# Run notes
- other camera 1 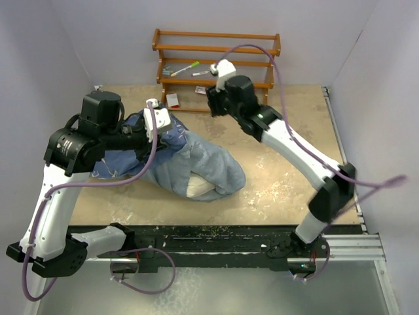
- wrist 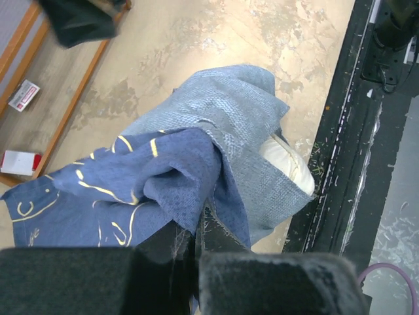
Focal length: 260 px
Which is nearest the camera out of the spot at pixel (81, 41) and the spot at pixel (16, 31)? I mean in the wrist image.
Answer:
spot at pixel (81, 41)
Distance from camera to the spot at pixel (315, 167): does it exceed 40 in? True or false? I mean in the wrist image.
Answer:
false
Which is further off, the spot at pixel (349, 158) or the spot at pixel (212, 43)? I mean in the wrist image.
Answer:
spot at pixel (212, 43)
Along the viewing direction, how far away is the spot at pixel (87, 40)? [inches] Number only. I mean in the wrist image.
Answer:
10.1
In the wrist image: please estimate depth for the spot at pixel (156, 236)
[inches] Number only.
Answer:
3.5
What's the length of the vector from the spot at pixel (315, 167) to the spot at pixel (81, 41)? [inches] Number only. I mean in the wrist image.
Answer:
17.3
